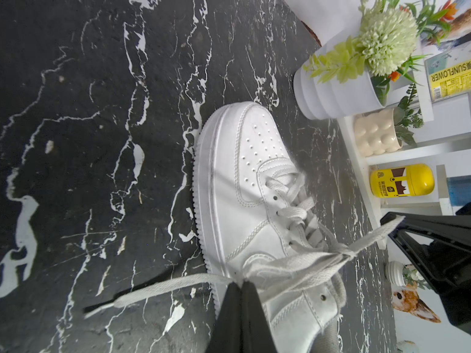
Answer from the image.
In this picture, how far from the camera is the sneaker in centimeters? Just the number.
16.8
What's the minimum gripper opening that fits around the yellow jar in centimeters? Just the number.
6.6
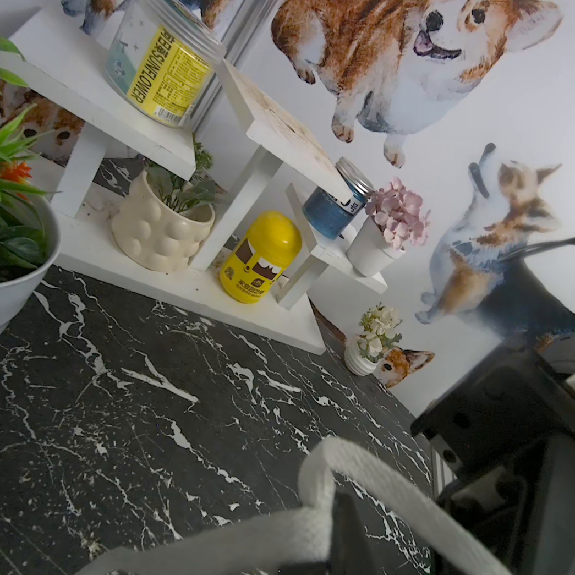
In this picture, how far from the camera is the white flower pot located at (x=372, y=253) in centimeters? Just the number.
49.1
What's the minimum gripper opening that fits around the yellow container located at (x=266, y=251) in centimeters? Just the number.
6.8
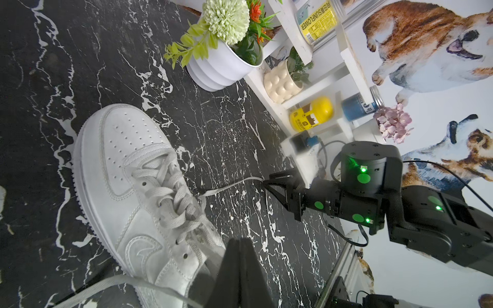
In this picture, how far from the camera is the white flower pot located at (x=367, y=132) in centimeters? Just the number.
45.4
